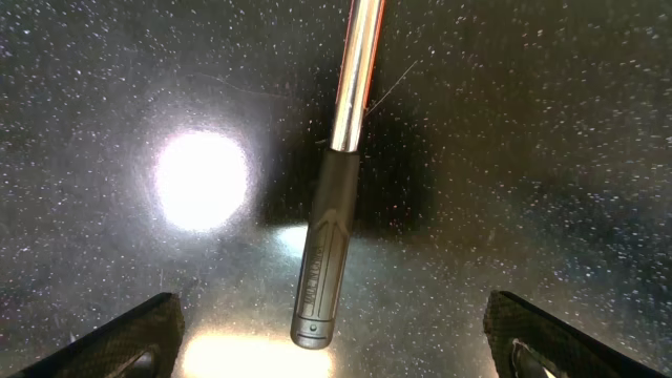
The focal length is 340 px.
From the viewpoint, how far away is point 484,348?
146 millimetres

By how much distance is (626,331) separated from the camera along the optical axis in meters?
0.143

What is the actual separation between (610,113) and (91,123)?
7.33 inches

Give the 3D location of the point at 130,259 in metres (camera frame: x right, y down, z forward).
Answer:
(-0.082, 0.027, 0.138)

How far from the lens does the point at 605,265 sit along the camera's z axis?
0.136 m

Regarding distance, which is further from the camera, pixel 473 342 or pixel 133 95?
pixel 473 342

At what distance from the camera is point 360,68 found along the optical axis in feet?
0.363

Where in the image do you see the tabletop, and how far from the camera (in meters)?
[524, 158], 0.125 meters

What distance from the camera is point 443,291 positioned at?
13.9 centimetres

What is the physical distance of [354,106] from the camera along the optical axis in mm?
112

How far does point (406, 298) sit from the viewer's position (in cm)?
14.0

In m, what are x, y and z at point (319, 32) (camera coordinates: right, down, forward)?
(-0.005, -0.054, 0.115)

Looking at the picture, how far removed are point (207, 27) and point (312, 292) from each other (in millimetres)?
100

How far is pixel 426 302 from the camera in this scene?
141mm

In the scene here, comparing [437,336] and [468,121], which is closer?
[468,121]

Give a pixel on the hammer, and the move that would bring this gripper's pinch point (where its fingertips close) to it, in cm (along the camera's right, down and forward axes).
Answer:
(336, 179), offset (0.0, -3.5, 1.7)

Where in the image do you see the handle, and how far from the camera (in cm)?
(321, 273), 12.5 cm

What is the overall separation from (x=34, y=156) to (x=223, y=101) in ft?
0.248

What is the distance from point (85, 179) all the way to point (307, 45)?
0.318 feet
